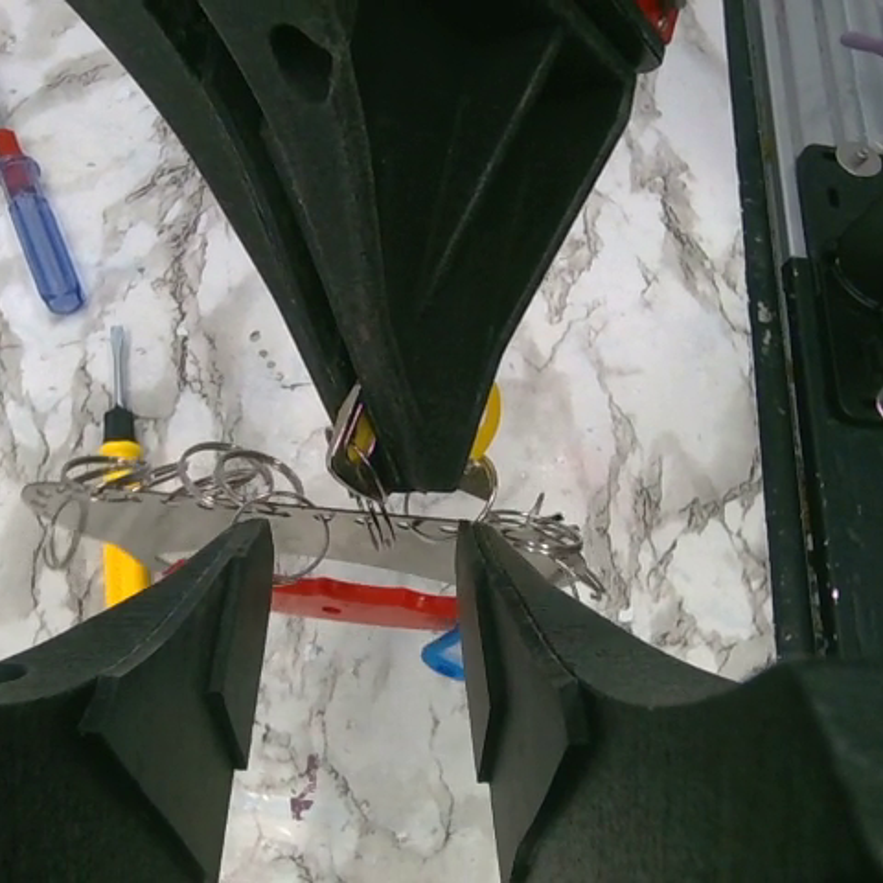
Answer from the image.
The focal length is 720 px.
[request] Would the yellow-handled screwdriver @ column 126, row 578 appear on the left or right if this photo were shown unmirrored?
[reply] left
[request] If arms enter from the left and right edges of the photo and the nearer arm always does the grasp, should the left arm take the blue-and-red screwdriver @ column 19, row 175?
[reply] yes
